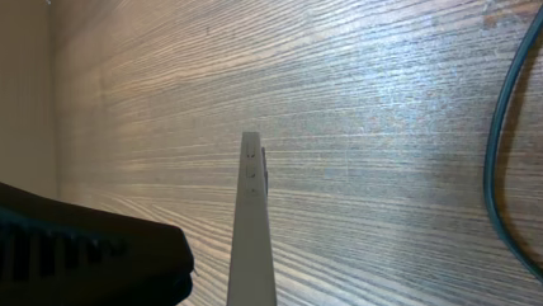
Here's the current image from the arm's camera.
[request] How much distance separates the camera from the point at (x=119, y=288)? Reply in plain English.
[reply] 8 centimeters from the camera.
[request] I want to know how far the point at (x=508, y=57) is from the point at (x=176, y=208). Reply in plain English.
[reply] approx 30 centimeters
[request] Which of the point at (x=31, y=62) and the point at (x=492, y=114) is the camera farther from? Reply in plain English.
[reply] Farther: the point at (x=31, y=62)
[request] What is the true 3D distance from the point at (x=76, y=168) to the point at (x=530, y=264)? Reply in plain English.
[reply] Around 62 centimeters, point to point.
